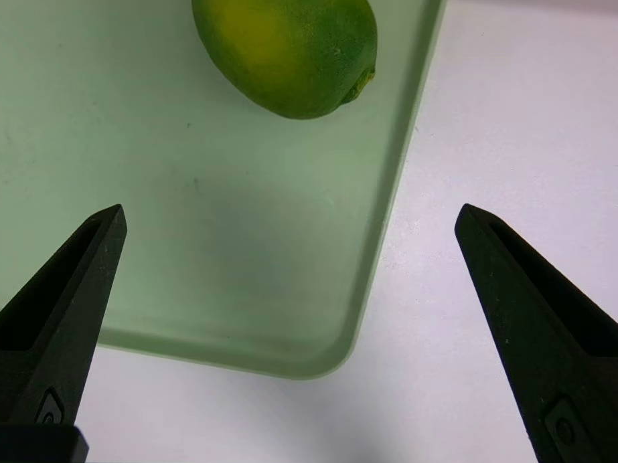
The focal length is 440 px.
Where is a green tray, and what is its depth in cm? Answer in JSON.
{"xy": [26, 110], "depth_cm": 24.8}
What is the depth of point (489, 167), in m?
0.244
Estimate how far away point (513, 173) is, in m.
0.244
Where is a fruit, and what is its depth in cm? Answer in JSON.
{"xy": [288, 41], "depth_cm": 16.6}
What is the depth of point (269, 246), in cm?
26.3
